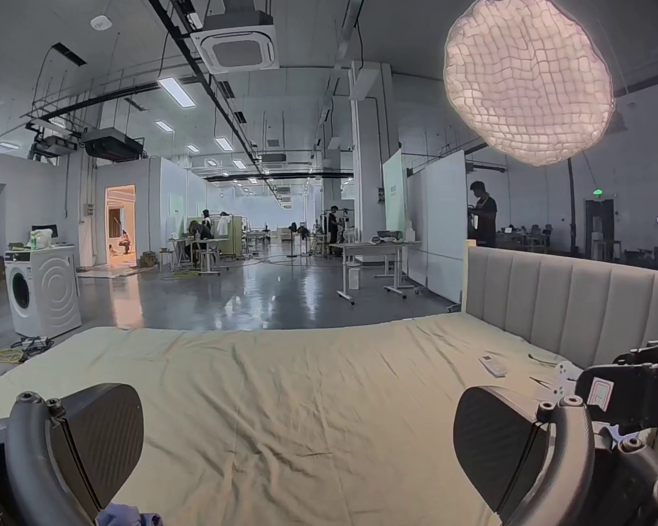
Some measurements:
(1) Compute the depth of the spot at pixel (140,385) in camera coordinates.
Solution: approx. 66.8 cm
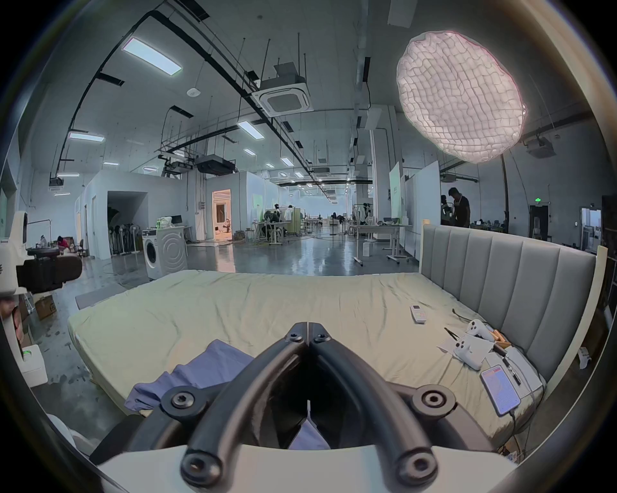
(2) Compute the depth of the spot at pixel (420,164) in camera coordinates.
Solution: approx. 629.8 cm
